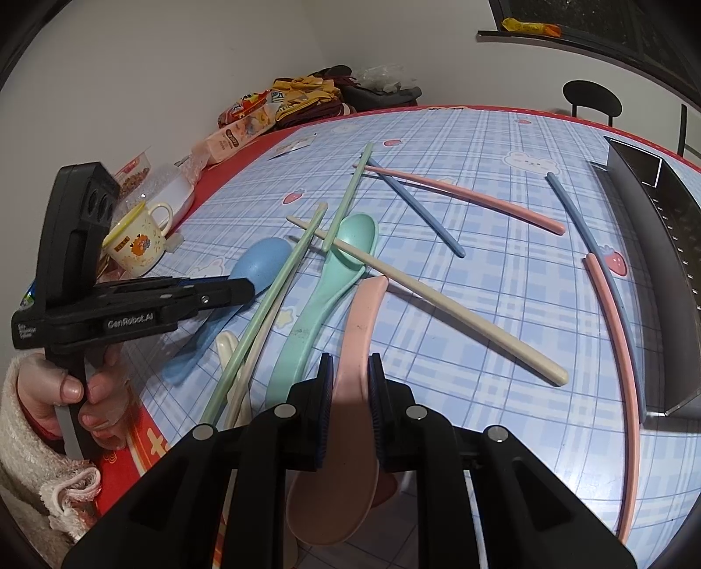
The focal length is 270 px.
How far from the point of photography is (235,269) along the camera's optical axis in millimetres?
197

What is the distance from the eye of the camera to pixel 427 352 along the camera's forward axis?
133 mm

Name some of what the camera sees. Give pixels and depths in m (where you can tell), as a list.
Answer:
- chair (592,99)
- cup (136,241): 0.286 m
- tray (666,245)

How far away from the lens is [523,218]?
17.0 cm

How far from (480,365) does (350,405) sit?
66mm

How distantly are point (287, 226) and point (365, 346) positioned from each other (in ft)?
0.578

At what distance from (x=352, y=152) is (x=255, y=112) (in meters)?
0.554

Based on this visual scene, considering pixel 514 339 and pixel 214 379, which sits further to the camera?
pixel 214 379

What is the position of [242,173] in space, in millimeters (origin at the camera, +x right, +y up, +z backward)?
(-209, 227, -459)

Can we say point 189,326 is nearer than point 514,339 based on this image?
No

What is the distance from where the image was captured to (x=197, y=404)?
6.00 inches

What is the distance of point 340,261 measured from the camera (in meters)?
0.184

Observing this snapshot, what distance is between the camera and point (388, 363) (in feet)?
0.445

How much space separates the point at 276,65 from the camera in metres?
0.788

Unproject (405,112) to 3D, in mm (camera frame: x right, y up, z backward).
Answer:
(108, 348, -434)

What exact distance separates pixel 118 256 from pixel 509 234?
460 mm

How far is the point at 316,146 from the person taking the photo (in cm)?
41.5

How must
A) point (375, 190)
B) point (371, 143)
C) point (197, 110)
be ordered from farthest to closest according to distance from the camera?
point (197, 110) > point (371, 143) > point (375, 190)
